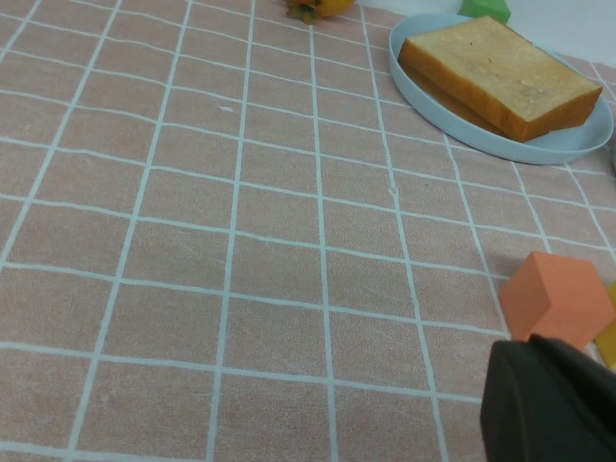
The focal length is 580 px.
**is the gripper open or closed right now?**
can't tell from this view

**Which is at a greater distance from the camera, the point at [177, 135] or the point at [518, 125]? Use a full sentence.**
Between the point at [177, 135] and the point at [518, 125], the more distant from the lens is the point at [518, 125].

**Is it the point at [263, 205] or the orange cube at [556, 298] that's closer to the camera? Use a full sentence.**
For the point at [263, 205] versus the orange cube at [556, 298], closer to the camera is the orange cube at [556, 298].

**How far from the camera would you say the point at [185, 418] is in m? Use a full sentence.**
In this image, the depth of the point at [185, 418] is roughly 0.219 m.

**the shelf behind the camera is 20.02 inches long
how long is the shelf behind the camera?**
20.02 inches

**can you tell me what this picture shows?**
a brownish surface with a light grid pattern has a slice of bread on a pale blue plate, a few colorful blocks and part of a dark gripper at the lower right.

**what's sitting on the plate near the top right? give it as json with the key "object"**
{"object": "slice of bread"}

